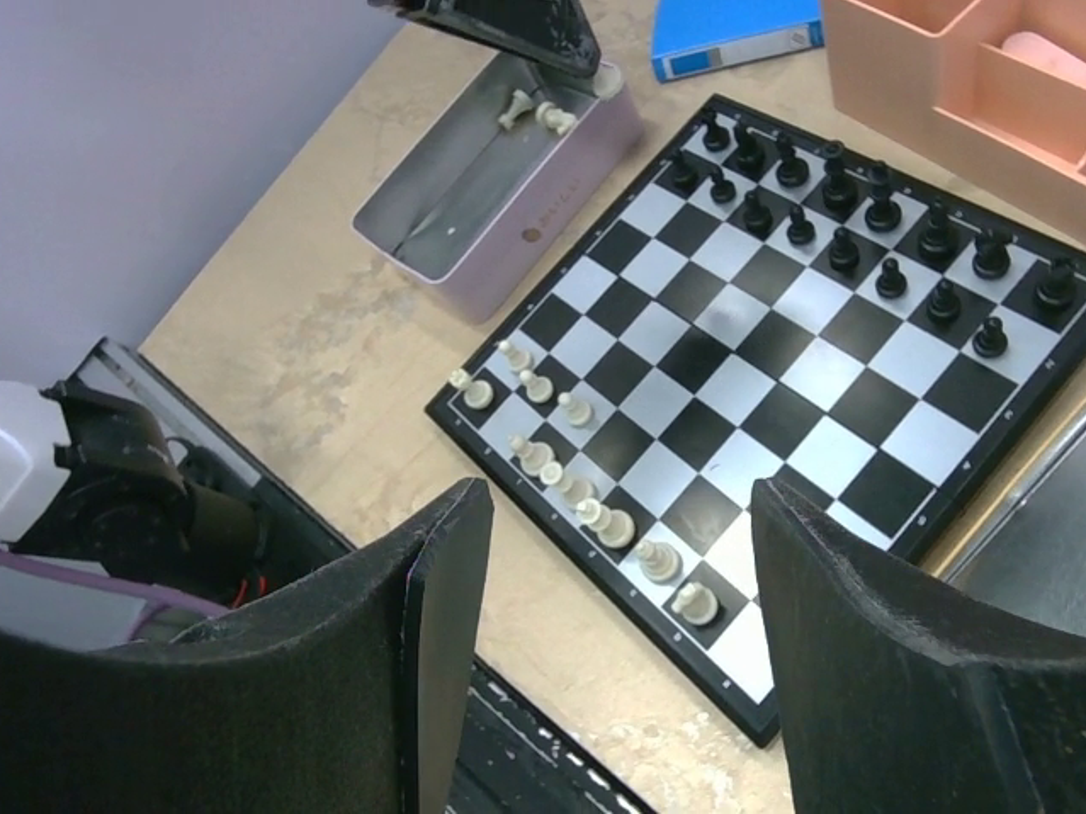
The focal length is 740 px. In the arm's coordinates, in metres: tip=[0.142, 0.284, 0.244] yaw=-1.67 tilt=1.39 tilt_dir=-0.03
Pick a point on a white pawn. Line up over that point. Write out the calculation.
White pawn: pixel (610, 524)
Going straight down, the gripper lands at: (797, 662)
Gap right in the image ≈ -0.084 m
Gap up in the image ≈ 0.071 m
Image right, in the arm's axes = (cos(yaw), sin(yaw)) = (cos(-1.67), sin(-1.67)) = (-0.099, -0.995)
Image up, in the arm's axes = (-sin(yaw), cos(yaw)) = (0.995, -0.099)
Move = gap right × image right + gap up × image up = -0.084 × (-0.099, -0.995) + 0.071 × (0.995, -0.099) = (0.079, 0.077) m
Goal = tip + move = (0.142, 0.284) + (0.079, 0.077) = (0.221, 0.361) m
Distance to move = √(0.079² + 0.077²) = 0.110 m
Lined up before the move (within 0.02 m)? 0.110 ≥ 0.02, so no
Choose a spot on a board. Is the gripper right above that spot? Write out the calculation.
Board: pixel (750, 371)
Going straight down, the gripper lands at: (797, 662)
Gap right in the image ≈ -0.008 m
Gap up in the image ≈ 0.149 m
Image right, in the arm's axes = (cos(yaw), sin(yaw)) = (cos(-1.67), sin(-1.67)) = (-0.099, -0.995)
Image up, in the arm's axes = (-sin(yaw), cos(yaw)) = (0.995, -0.099)
Move = gap right × image right + gap up × image up = -0.008 × (-0.099, -0.995) + 0.149 × (0.995, -0.099) = (0.149, -0.007) m
Goal = tip + move = (0.142, 0.284) + (0.149, -0.007) = (0.291, 0.277) m
Distance to move = √(0.149² + (-0.007)²) = 0.149 m
Lined up (within 0.02 m)? 0.149 ≥ 0.02, so no
